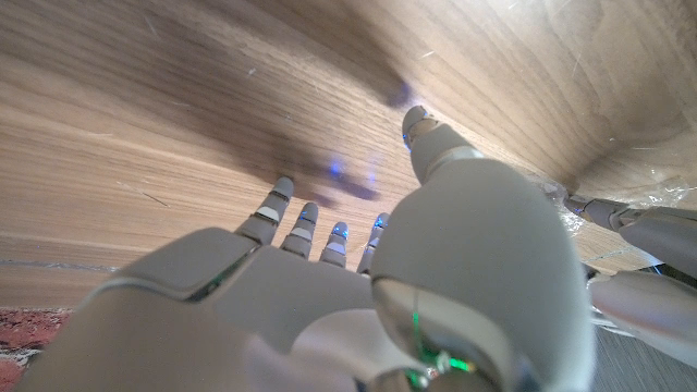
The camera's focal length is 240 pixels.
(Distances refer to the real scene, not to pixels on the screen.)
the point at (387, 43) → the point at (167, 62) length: 10.3 centimetres.
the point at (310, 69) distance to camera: 12.1 centimetres.
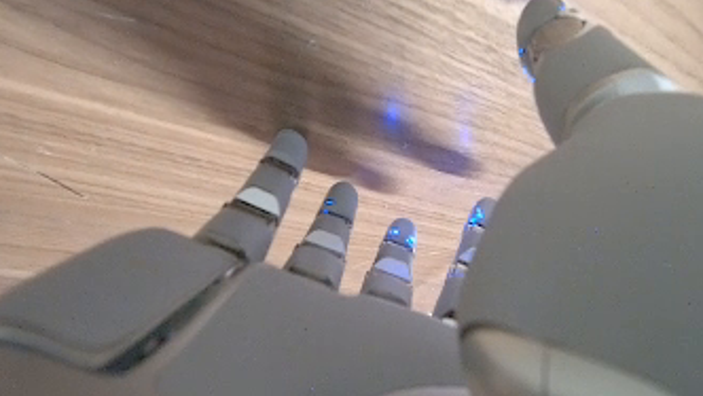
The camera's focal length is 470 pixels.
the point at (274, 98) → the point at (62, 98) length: 7.2 centimetres.
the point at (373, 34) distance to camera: 15.2 centimetres.
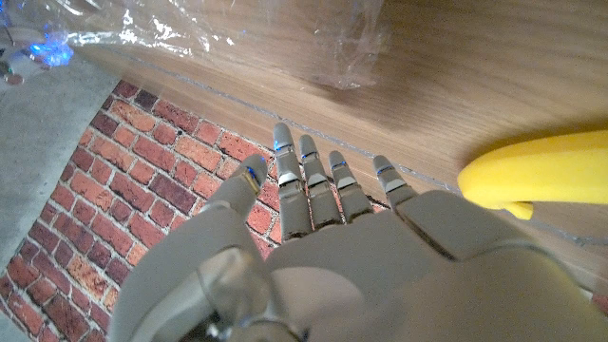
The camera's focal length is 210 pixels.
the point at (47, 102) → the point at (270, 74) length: 95.6 centimetres.
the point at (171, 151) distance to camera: 69.6 centimetres.
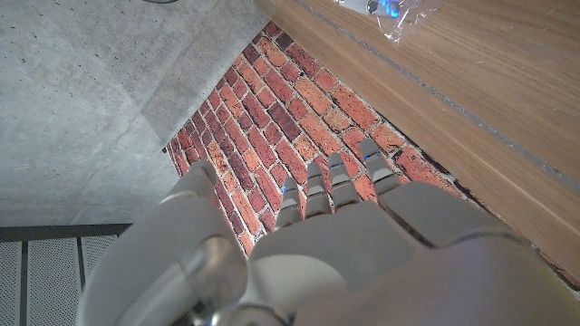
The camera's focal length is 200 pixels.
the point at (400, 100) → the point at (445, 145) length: 13.4 centimetres.
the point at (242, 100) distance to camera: 94.1 centimetres.
